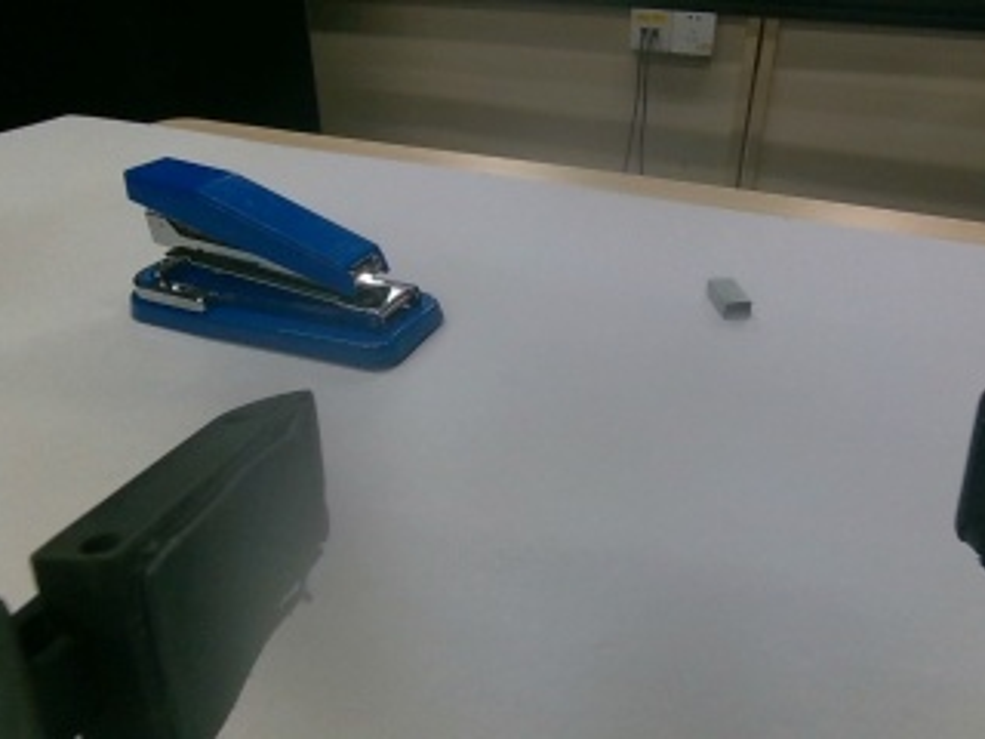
The blue stapler is roughly 5.8 centimeters across.
Measured end to end, the blue stapler is approximately 12.7 centimeters.
The camera sees the small grey staple strip at a depth of 29.8 centimeters.
The distance of the blue stapler at pixel (x=272, y=281) from the small grey staple strip at pixel (x=727, y=300) is about 19.3 centimeters.
The estimated depth of the blue stapler from the camera is 27.2 centimeters.
